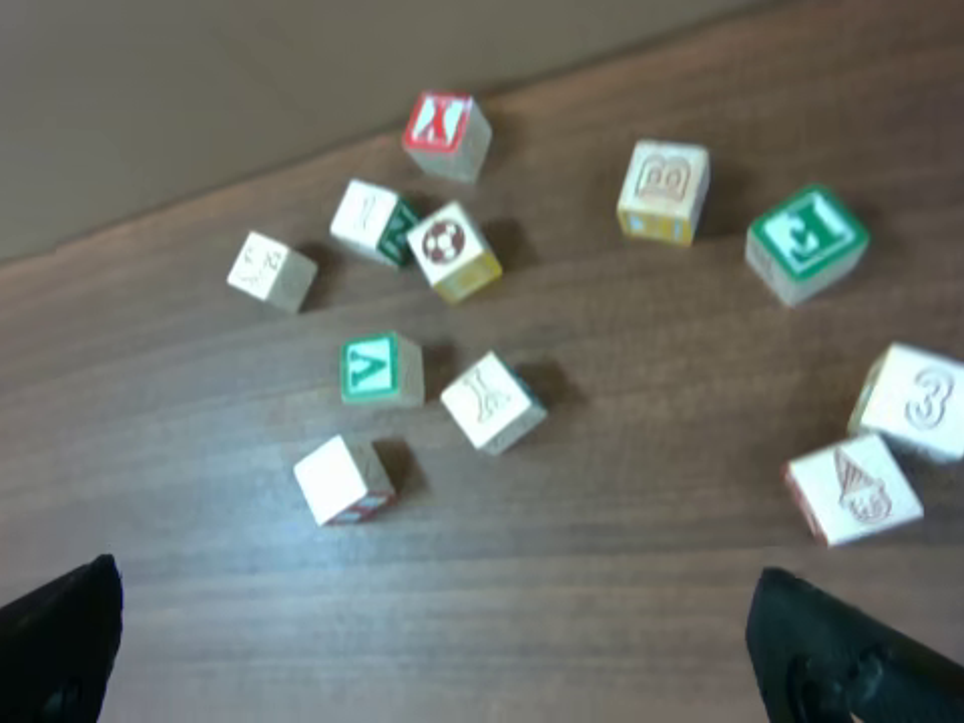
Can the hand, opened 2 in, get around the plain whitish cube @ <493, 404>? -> Yes.
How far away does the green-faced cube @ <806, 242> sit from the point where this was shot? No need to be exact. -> 9 in.
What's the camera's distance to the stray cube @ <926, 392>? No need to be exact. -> 8 in.
